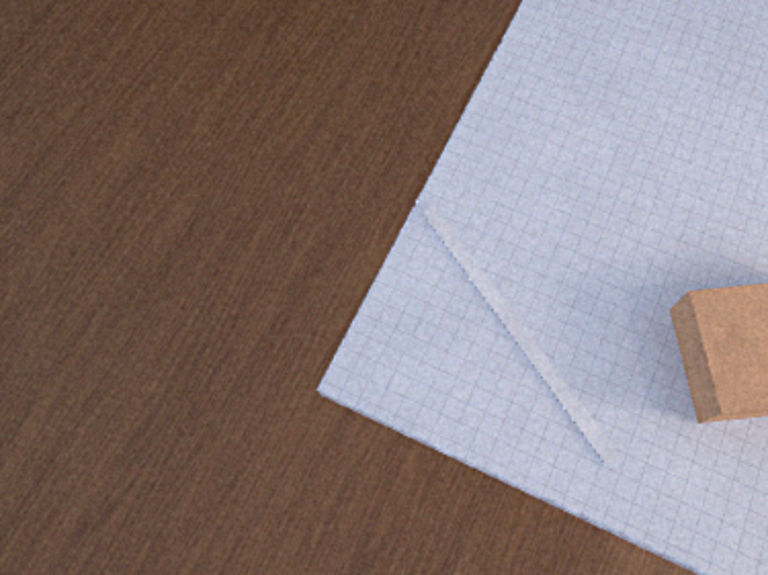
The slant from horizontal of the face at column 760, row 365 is 0 deg.
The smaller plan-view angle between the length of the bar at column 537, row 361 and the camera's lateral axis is 58 deg.
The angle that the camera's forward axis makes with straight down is 21 deg.
